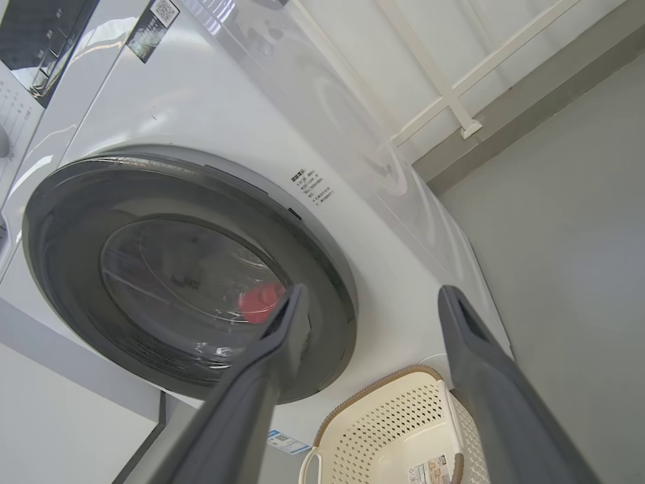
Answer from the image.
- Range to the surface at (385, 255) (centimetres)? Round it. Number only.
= 44
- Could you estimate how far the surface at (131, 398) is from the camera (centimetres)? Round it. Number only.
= 180
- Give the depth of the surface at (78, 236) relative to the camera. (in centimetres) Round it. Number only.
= 47
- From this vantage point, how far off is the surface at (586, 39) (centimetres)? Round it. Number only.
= 105
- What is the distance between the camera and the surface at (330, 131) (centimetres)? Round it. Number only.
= 46
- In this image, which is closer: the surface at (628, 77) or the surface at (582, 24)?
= surface at (628, 77)
